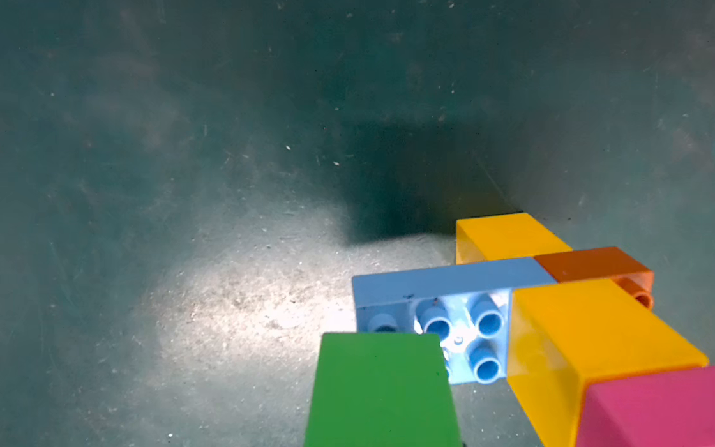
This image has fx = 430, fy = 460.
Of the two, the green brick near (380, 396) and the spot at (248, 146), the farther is the spot at (248, 146).
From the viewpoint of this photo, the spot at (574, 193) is 0.177 metres away.
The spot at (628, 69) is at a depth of 0.163 metres.
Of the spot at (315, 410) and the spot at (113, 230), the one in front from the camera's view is the spot at (315, 410).
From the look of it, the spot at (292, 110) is 0.158 metres from the camera.
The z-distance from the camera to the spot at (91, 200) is 0.162 metres.
